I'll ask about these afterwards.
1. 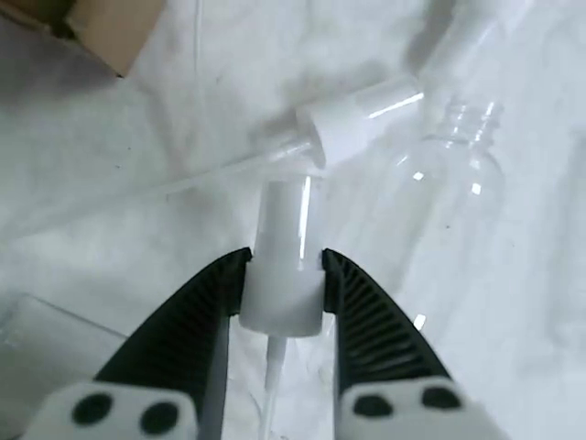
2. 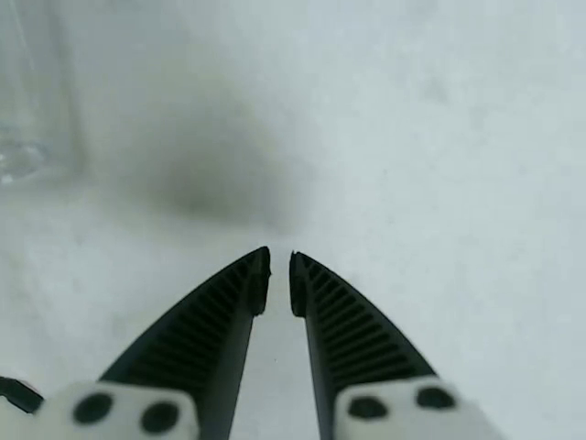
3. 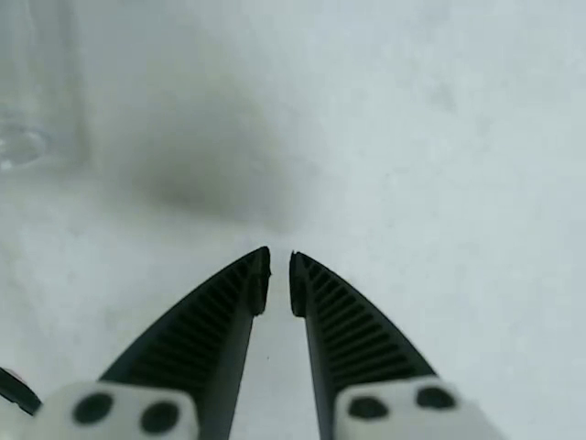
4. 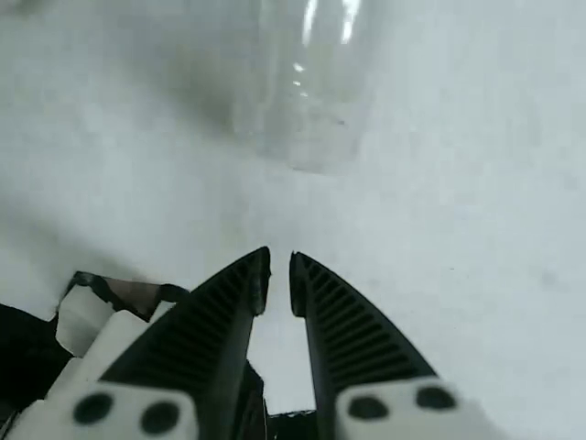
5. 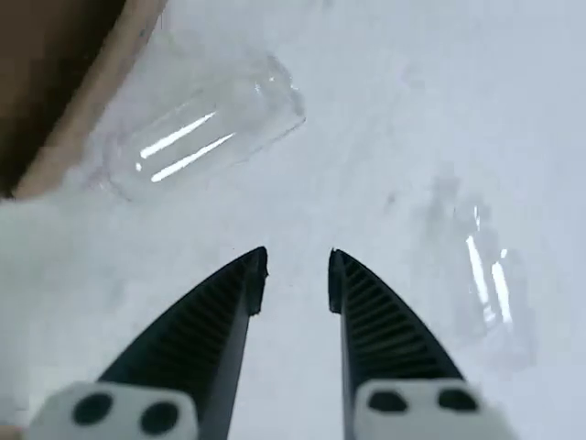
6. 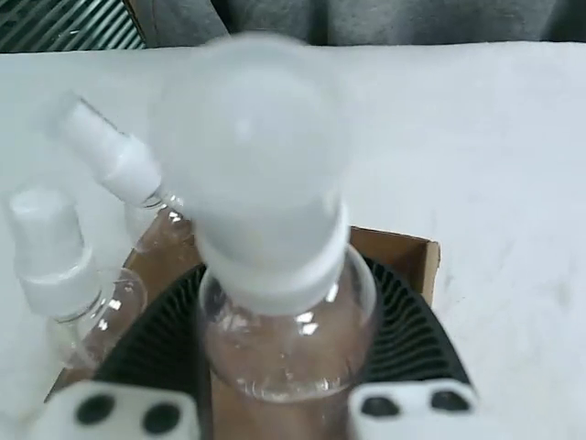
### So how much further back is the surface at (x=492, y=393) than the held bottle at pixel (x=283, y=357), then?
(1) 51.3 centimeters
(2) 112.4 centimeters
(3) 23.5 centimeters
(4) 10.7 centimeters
4

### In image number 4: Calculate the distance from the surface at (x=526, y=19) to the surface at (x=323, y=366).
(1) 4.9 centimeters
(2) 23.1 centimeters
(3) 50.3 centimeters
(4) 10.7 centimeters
4

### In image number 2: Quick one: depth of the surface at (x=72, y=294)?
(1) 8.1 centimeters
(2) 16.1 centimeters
2

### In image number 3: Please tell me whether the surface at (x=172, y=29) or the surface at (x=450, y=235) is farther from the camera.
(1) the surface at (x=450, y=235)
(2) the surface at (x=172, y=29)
1

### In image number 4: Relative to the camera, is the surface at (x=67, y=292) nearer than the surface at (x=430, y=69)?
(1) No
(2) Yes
1

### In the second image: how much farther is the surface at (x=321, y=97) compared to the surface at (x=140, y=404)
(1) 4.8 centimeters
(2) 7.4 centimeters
1

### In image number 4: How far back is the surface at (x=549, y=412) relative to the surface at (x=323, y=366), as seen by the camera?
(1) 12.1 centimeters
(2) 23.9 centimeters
1

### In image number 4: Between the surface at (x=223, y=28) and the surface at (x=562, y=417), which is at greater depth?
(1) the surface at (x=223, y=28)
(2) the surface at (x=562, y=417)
2

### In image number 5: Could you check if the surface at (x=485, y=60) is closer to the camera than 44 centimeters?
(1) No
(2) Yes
2

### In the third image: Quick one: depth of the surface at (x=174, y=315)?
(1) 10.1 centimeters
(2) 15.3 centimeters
1

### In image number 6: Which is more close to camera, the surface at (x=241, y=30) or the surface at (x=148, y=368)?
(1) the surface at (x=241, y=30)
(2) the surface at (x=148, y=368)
2

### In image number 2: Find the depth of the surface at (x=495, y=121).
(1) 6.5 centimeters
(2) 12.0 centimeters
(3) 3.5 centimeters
2

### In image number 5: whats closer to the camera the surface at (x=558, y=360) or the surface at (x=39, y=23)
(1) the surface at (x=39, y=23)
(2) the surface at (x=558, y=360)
1

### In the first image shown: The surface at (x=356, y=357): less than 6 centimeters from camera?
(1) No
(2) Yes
1

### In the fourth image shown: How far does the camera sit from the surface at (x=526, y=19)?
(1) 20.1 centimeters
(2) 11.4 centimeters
2

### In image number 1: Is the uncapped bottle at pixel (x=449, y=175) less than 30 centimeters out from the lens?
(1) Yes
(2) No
1

